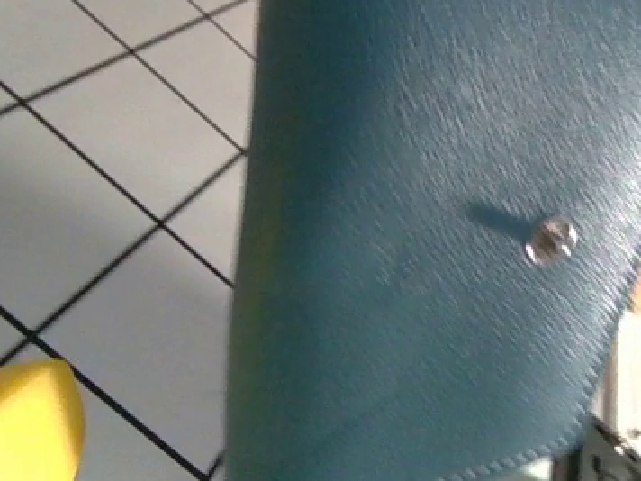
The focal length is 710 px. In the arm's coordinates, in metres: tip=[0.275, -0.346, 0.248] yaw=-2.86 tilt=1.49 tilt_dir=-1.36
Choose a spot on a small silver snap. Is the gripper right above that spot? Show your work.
Small silver snap: pixel (551, 238)
Going straight down, the gripper lands at: (332, 476)
Gap right in the image ≈ 0.007 m
Gap up in the image ≈ 0.022 m
Image right, in the arm's axes = (cos(yaw), sin(yaw)) = (cos(-2.86), sin(-2.86)) = (-0.961, -0.278)
Image up, in the arm's axes = (-sin(yaw), cos(yaw)) = (0.278, -0.961)
Move = gap right · image right + gap up · image up = 0.007 · (-0.961, -0.278) + 0.022 · (0.278, -0.961) = (-0.001, -0.023) m
New position = tip + move = (0.275, -0.346) + (-0.001, -0.023) = (0.274, -0.369) m
Distance to move = √((-0.001)² + (-0.023)²) = 0.023 m
Lined up (within 0.02 m)? 0.023 ≥ 0.02, so no
